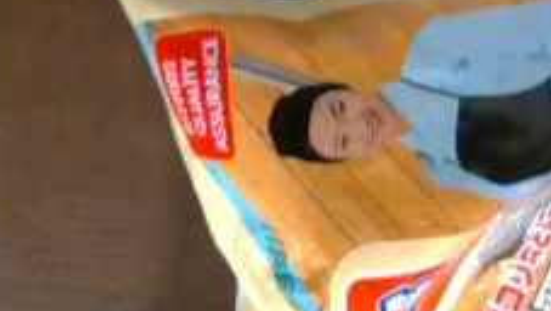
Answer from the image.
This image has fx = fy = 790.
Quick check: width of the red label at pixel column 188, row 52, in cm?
Maybe 1.4 cm.
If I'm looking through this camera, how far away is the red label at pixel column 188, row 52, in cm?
Roughly 17.1 cm from the viewpoint.
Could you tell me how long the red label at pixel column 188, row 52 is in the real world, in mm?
It's about 26 mm long.
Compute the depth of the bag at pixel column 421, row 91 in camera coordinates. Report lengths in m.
Maybe 0.169 m.
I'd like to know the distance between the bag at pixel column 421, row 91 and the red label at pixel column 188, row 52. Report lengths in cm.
5.1 cm or so.
